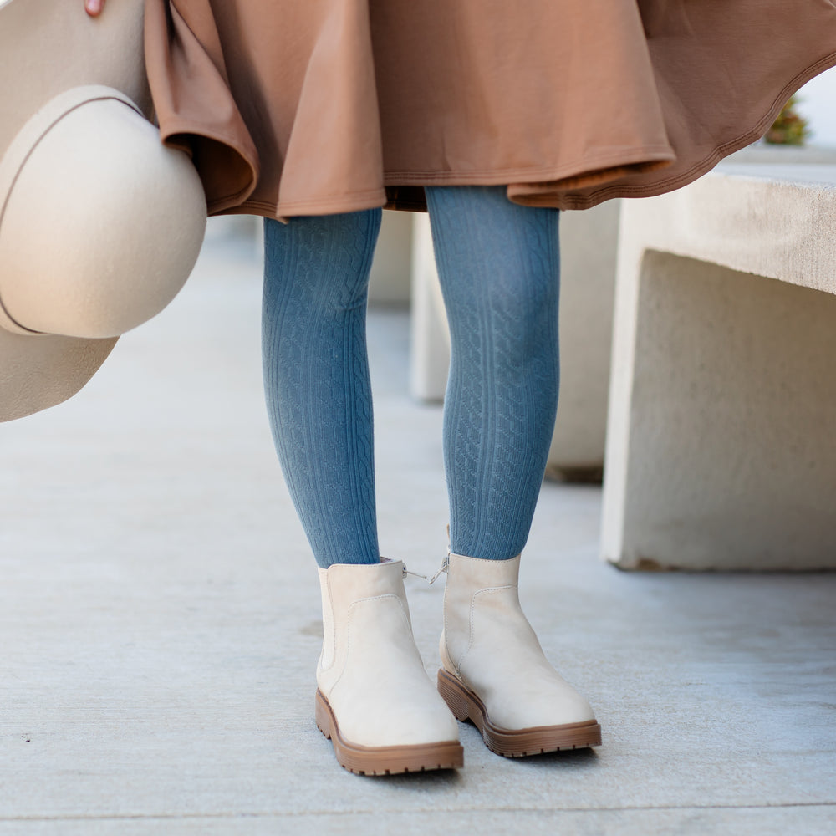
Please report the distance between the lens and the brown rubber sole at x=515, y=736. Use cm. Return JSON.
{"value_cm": 136.7}
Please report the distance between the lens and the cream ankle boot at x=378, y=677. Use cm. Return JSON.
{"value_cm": 136.8}
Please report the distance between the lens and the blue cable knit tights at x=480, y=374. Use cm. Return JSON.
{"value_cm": 137.9}
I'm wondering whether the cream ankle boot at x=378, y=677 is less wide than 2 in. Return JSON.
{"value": false}
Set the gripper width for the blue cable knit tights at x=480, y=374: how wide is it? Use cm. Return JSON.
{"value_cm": 24.8}
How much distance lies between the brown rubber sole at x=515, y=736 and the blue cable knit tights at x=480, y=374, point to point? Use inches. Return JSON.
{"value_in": 11.7}
